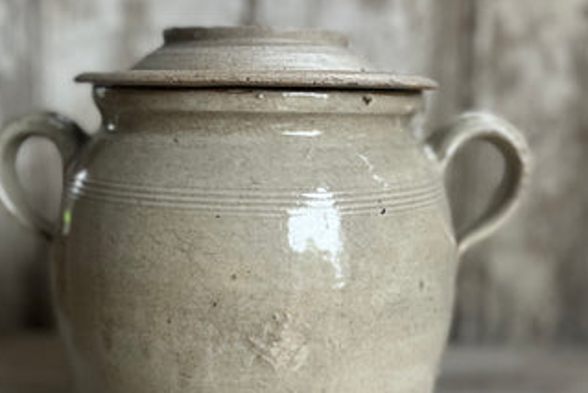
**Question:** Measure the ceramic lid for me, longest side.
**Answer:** 7 inches, roughly.

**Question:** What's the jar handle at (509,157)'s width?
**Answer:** 2 inches

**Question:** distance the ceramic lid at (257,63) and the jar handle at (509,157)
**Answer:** Roughly 7 inches in a straight line.

